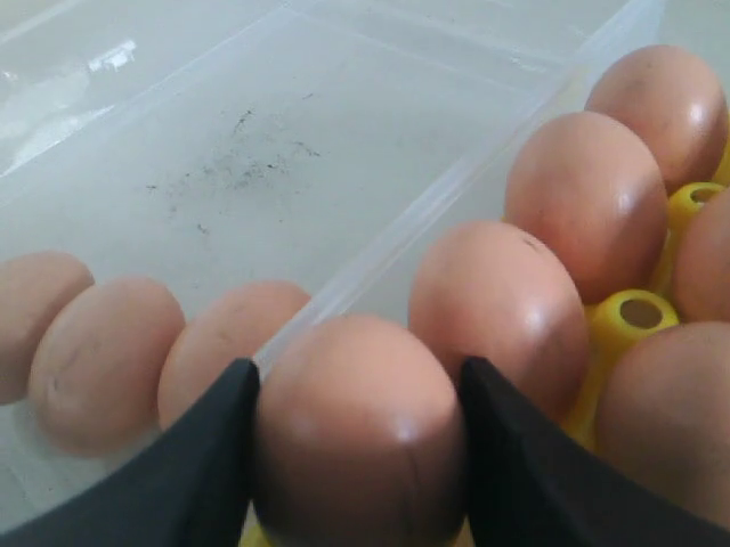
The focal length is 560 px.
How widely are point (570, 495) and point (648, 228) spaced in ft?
0.325

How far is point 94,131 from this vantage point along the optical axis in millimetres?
325

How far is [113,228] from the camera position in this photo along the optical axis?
26.6 centimetres

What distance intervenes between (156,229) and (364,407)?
0.201 metres

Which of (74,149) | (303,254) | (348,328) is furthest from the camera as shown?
(74,149)

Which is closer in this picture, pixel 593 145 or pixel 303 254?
pixel 593 145

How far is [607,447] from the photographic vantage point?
0.119m

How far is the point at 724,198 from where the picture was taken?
138mm

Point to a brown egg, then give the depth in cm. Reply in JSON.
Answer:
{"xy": [358, 439], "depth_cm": 8.5}

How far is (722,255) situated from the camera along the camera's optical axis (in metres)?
0.133

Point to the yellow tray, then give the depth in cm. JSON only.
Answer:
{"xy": [624, 329], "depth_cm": 13.1}

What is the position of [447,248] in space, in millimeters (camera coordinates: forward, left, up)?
(133, -20, 0)

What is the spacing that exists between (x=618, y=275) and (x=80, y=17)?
0.971 ft

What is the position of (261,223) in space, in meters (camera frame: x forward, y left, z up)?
(0.251, 0.046, 0.012)

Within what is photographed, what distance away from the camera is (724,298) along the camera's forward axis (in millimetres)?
130

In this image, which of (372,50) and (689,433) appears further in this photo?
(372,50)

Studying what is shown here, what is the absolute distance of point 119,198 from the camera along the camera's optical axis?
281 mm

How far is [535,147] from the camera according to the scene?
16.5 centimetres
